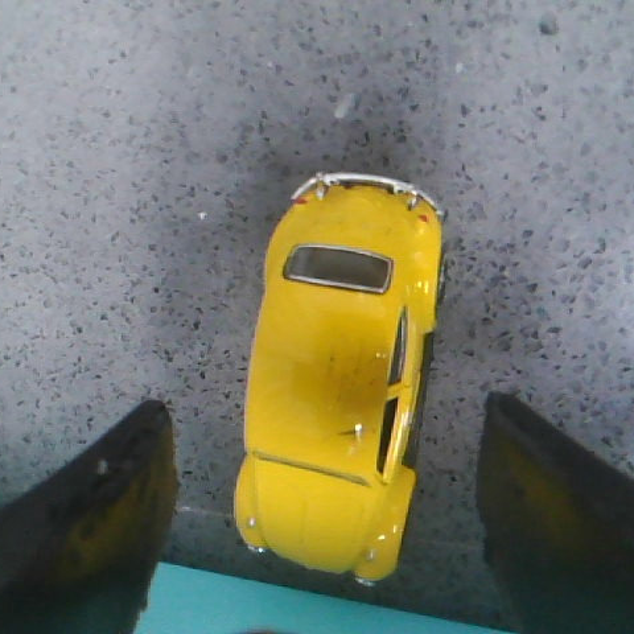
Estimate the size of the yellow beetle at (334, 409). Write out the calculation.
Real size ≈ 9.7 cm
Edges: (313, 566), (366, 175)
Size in pixels = √((366 − 313)² + (566 − 175)²) = 395 px
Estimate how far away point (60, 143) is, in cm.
19.8
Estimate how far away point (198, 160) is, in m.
0.19
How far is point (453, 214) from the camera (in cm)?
16.8
